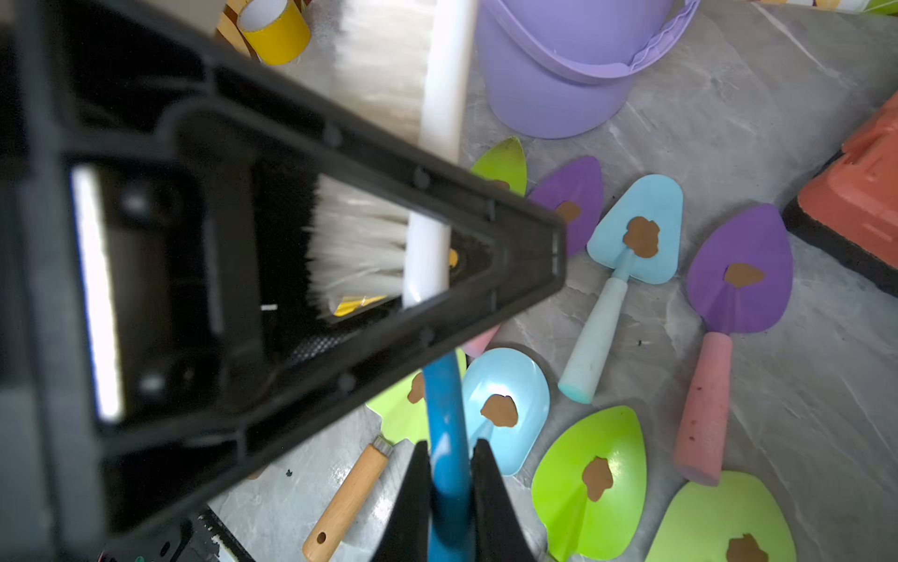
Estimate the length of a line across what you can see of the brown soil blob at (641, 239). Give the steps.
Actual size ≈ 3.1 cm
Edges: (637, 255), (648, 220)
Apparent size = √((648 - 637)² + (255 - 220)²) = 37 px
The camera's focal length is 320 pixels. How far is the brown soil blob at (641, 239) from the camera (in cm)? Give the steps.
Distance from the camera = focal length · actual size / apparent size = 320 · 3.1 / 37 = 26.8 cm
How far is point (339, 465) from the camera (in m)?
0.28
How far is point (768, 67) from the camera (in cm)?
32.2
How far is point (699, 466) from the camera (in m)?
0.20
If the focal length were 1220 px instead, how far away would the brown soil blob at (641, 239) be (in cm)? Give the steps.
Distance from the camera = focal length · actual size / apparent size = 1220 · 3.1 / 37 = 102.2 cm
